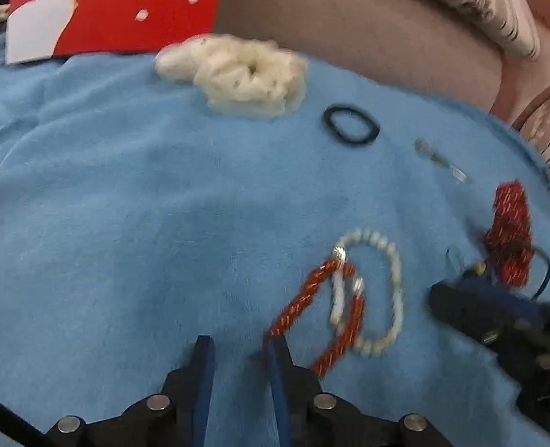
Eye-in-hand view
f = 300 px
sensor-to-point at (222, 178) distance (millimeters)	165
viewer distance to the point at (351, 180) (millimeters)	200
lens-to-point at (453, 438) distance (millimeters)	114
